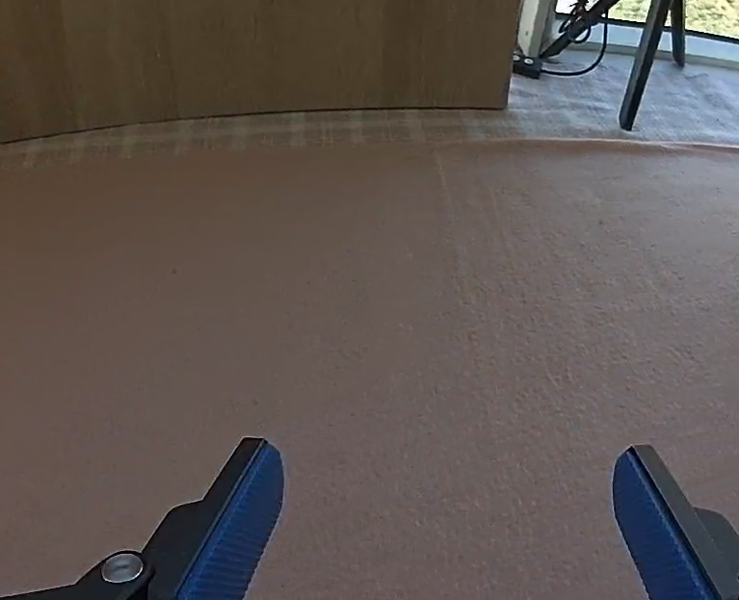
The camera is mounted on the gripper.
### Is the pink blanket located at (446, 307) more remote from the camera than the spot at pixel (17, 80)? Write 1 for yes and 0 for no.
0

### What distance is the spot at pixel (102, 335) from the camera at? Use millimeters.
340 mm

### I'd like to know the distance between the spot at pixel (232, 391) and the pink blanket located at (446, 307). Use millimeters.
136 mm

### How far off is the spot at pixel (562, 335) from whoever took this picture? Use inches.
13.5 in

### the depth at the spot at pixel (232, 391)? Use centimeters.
31.9 cm

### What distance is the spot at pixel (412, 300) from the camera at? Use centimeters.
36.0 cm

